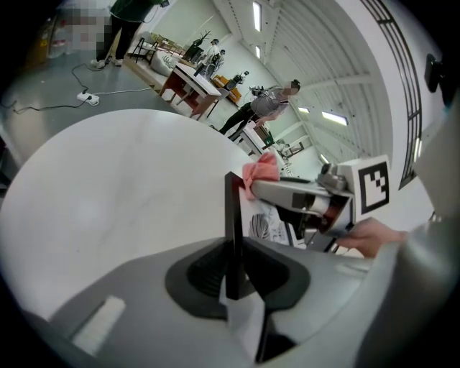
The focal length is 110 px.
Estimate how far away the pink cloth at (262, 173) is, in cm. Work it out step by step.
Real size ≈ 5.5 cm
Endpoints: (244, 184), (277, 165)
Size in pixels = √((277 − 244)² + (184 − 165)²) = 38 px
Depth = focal length × real size ÷ size in pixels = 110 × 5.5 ÷ 38 = 15.9 cm
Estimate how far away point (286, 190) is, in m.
0.12
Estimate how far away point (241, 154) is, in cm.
26.2
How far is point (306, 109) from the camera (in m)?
3.48
